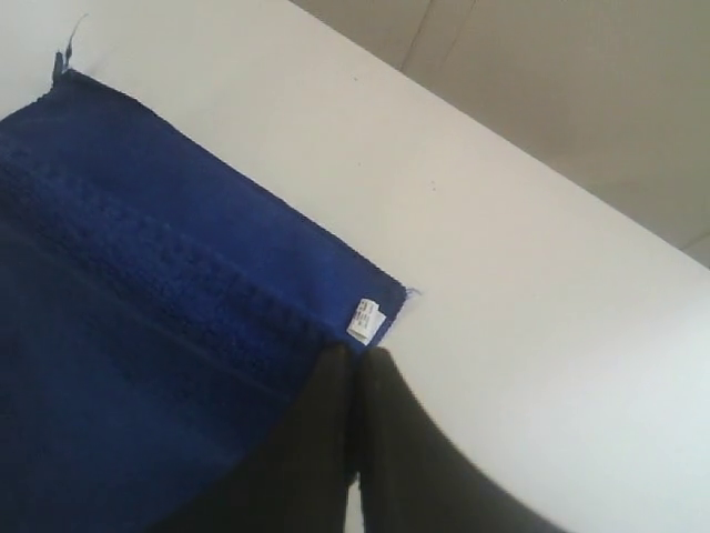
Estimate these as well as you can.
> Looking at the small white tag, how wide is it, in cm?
1.9
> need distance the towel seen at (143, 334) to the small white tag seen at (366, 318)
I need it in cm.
13.8
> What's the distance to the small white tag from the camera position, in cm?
36.4
